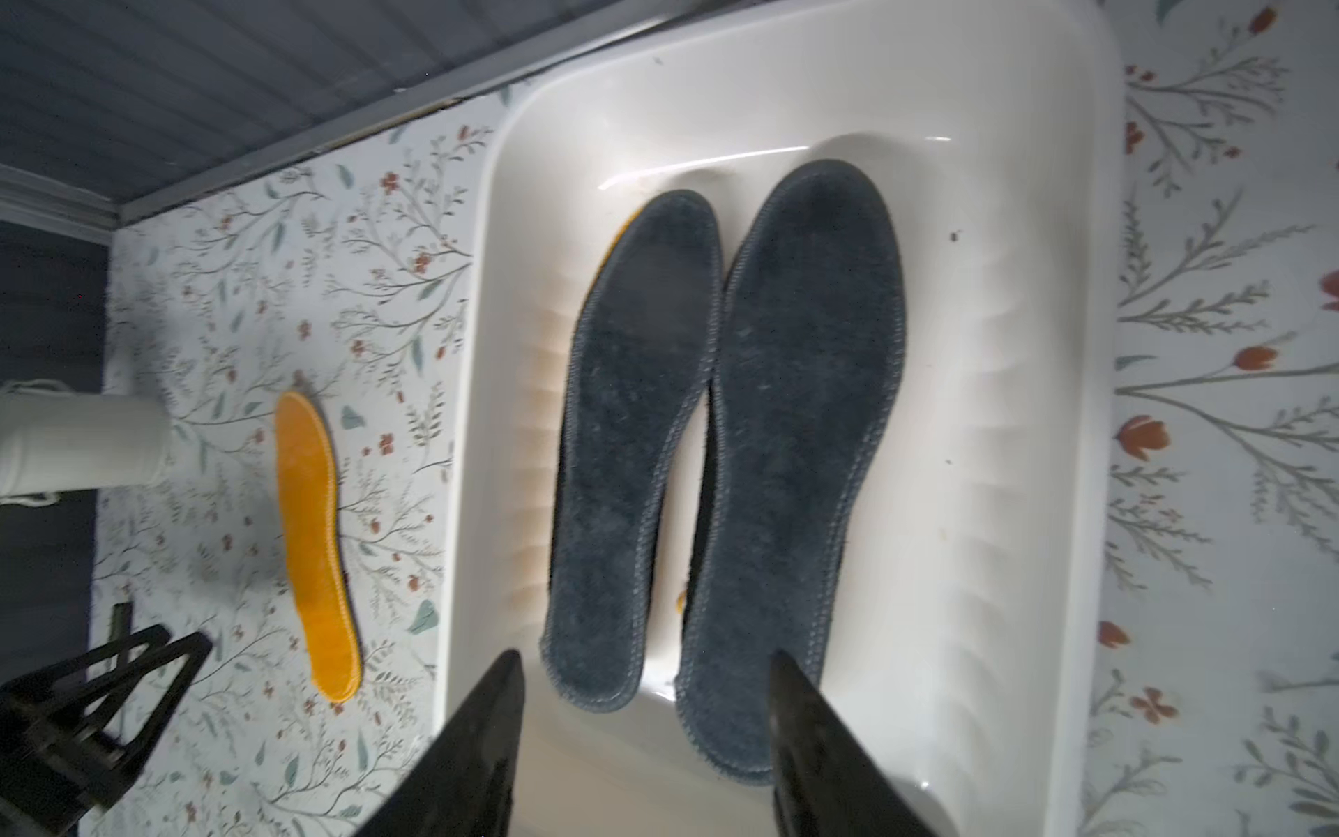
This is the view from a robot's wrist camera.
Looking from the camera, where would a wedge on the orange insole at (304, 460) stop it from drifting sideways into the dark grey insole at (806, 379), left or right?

right

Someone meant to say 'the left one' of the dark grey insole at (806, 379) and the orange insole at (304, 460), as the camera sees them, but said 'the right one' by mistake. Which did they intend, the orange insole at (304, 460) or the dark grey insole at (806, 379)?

the orange insole

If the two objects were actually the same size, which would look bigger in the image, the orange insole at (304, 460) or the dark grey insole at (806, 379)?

the dark grey insole

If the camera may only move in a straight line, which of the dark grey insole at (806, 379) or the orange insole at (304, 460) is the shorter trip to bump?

the dark grey insole

